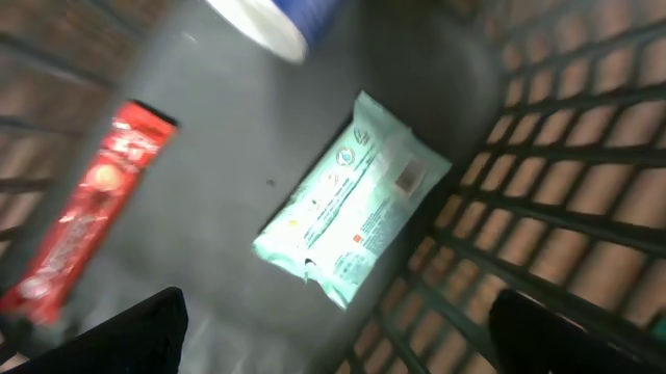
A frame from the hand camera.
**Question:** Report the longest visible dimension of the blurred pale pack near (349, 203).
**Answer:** 5.5 inches

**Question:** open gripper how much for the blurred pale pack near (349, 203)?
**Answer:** 3.2 inches

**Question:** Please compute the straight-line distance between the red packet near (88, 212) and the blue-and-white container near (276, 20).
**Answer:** 7.0 inches

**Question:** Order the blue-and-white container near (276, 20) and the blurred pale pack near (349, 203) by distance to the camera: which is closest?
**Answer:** the blue-and-white container

